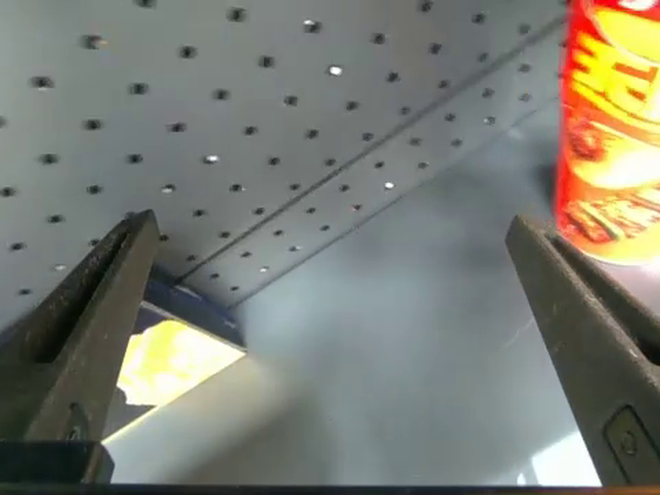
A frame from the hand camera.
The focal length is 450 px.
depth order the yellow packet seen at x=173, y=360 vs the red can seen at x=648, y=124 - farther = the yellow packet
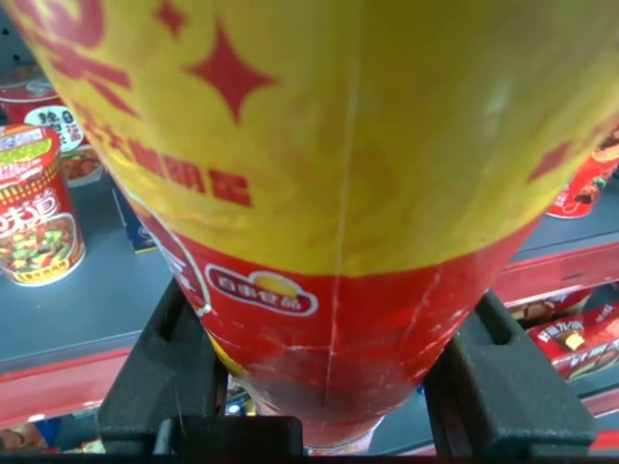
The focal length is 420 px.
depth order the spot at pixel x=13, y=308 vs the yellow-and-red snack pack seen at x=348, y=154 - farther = the spot at pixel x=13, y=308
